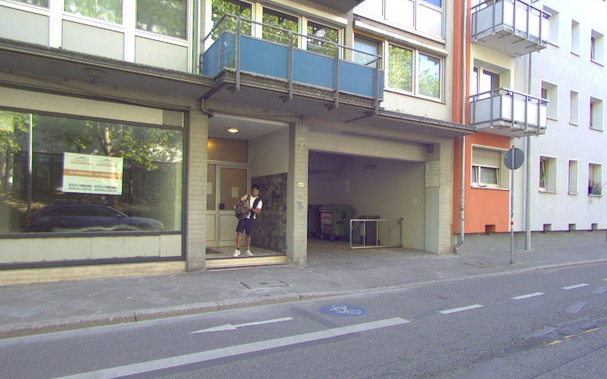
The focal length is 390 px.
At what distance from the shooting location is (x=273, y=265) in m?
8.81

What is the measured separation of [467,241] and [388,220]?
2.70 m

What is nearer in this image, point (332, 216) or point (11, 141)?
point (11, 141)

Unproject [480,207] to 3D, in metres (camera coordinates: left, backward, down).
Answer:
(-5.90, -13.08, 0.57)

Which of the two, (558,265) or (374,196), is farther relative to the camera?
(374,196)

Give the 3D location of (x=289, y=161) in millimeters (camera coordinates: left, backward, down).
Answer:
(346, -9528, -661)

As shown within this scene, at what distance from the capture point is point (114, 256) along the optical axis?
24.2ft

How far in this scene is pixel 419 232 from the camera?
42.5 ft

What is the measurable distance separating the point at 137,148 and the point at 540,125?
42.1 ft

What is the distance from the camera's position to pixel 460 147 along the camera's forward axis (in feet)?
40.6

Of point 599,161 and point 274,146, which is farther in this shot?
point 599,161

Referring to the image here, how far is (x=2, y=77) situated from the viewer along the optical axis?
656 centimetres

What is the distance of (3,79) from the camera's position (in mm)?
6559

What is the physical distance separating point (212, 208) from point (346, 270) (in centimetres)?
435

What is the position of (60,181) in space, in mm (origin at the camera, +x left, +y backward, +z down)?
(4470, -7007, -139)

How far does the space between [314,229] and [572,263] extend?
899 centimetres

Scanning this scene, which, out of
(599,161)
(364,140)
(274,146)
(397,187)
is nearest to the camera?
(274,146)

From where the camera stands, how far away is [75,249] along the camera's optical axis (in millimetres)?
7082

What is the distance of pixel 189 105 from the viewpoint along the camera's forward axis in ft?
26.9

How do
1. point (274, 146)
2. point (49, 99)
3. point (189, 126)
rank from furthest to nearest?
1. point (274, 146)
2. point (189, 126)
3. point (49, 99)

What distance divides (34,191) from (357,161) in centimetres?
1526

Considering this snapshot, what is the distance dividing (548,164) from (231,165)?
41.3 feet

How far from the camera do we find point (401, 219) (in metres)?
13.6
